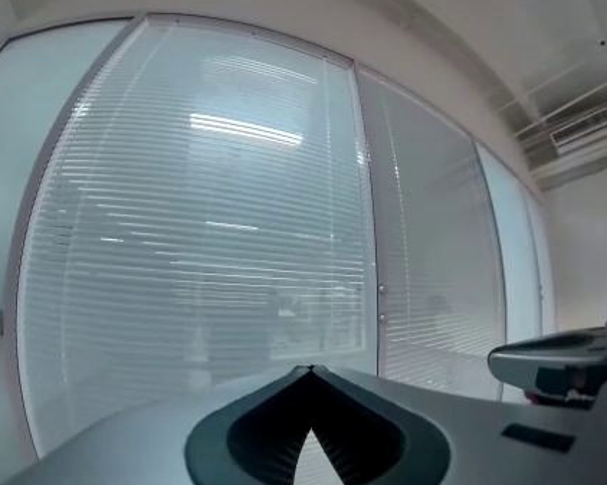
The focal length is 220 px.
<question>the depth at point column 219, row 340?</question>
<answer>about 17.8 inches</answer>
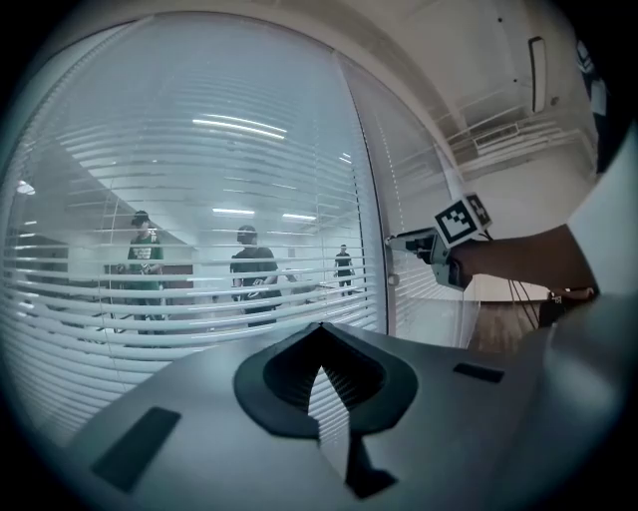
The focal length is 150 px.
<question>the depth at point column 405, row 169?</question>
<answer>about 19.5 inches</answer>
